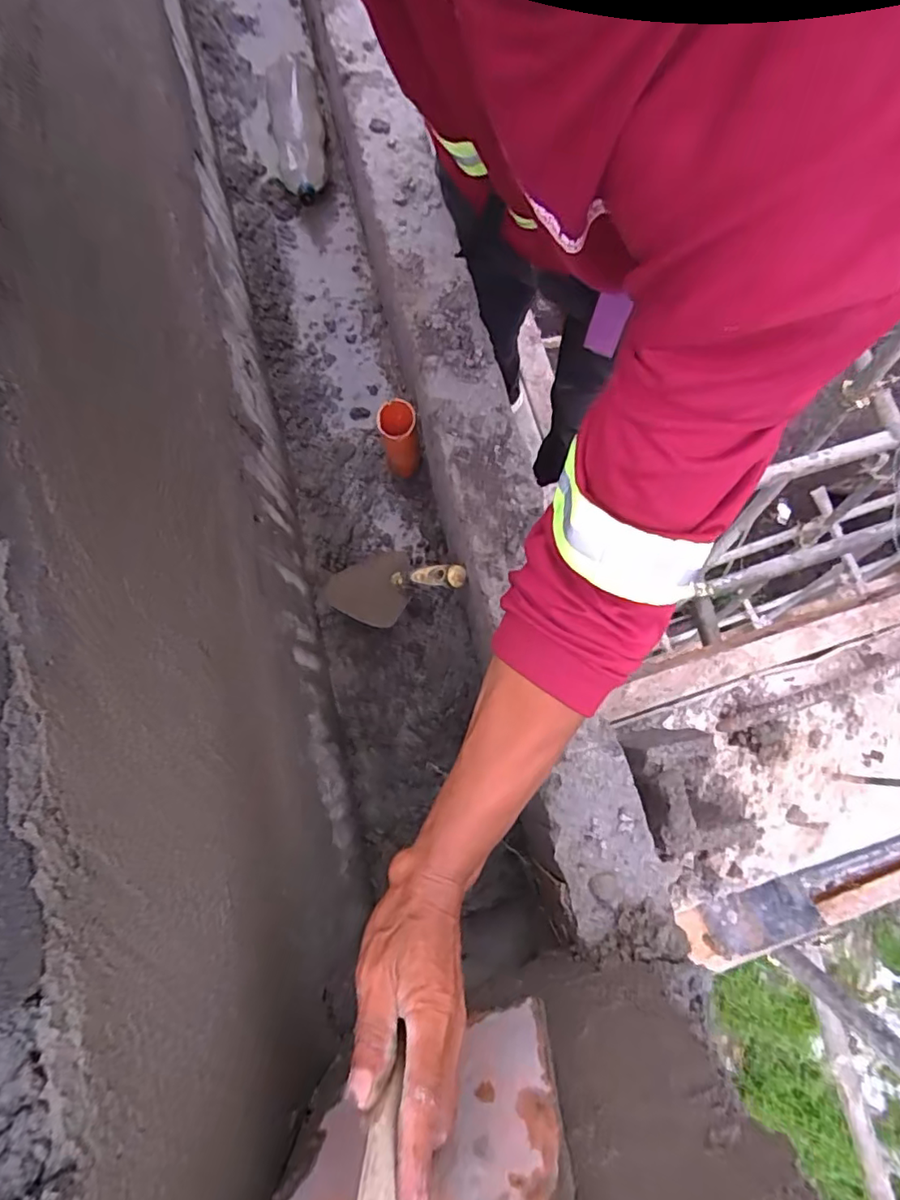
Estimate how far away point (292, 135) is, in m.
1.04
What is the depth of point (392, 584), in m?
0.74
